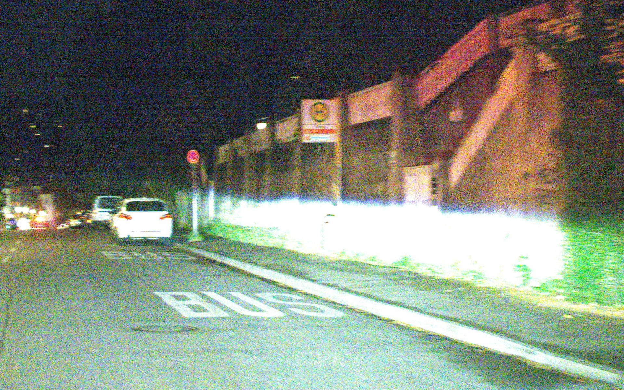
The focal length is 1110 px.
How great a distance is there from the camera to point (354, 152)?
24012 millimetres

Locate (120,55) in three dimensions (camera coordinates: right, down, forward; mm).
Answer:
(-10155, -7227, 59802)

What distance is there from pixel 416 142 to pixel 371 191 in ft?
8.09

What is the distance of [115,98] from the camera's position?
61.3 meters

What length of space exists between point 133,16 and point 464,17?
140 feet

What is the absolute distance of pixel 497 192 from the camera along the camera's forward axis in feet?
54.9

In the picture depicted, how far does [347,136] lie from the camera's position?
2372 centimetres

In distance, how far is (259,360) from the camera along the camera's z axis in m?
10.1

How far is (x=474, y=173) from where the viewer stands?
17.6 m

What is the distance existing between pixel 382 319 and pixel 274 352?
3533 mm

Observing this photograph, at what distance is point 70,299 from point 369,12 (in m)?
9.64

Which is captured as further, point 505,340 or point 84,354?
point 505,340

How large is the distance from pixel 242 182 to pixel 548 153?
77.6 ft

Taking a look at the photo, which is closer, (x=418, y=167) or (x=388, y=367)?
(x=388, y=367)

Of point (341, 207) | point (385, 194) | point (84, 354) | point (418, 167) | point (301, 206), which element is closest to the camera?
point (84, 354)

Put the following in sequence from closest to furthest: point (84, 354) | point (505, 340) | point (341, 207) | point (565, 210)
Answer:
point (84, 354), point (505, 340), point (565, 210), point (341, 207)

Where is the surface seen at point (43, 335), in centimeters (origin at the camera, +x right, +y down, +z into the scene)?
(-284, 153, 1188)

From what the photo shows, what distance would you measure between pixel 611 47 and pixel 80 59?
57124mm

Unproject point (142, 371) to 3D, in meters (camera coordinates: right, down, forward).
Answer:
(-1.43, 1.53, 9.51)

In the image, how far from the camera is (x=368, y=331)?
12729 mm

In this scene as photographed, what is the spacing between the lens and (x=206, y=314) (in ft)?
46.6

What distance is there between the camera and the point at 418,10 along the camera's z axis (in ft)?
71.7
